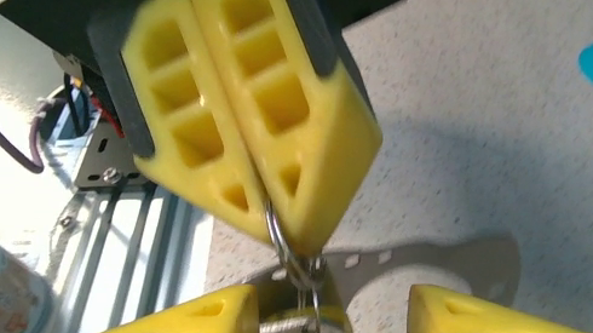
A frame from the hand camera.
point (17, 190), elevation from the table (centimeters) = 0
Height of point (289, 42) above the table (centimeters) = 27
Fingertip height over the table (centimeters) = 23
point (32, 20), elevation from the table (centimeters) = 26
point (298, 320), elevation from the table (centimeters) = 22
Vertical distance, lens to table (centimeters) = 33
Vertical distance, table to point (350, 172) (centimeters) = 24
